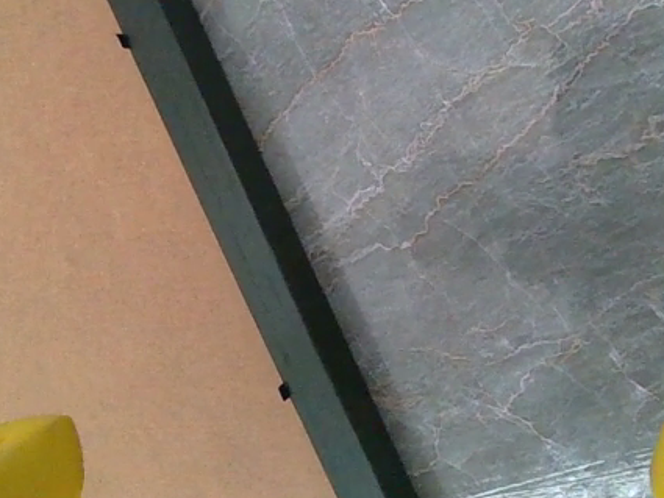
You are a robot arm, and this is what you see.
Q1. Depth of point (458, 211) from the viewer in cm?
A1. 15.2 centimetres from the camera.

Q2. What distance is point (72, 195) from the camera at in cm?
A2. The depth is 20.1 centimetres.

Q3. Of point (122, 208) and point (625, 197), which sits deeper in the scene?
A3. Point (122, 208) sits farther back.

